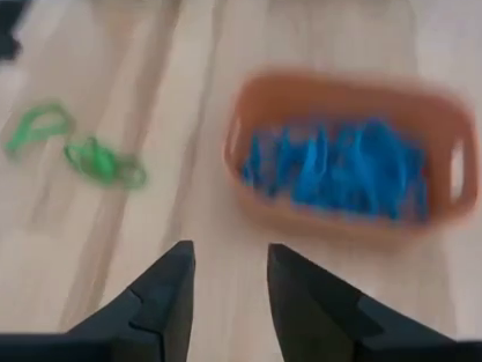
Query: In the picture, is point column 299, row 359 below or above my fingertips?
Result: below
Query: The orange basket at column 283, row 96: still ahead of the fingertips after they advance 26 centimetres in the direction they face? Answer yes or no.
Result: no
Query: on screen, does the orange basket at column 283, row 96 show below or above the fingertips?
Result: above
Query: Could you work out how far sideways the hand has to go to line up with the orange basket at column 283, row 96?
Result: 5.4 centimetres right
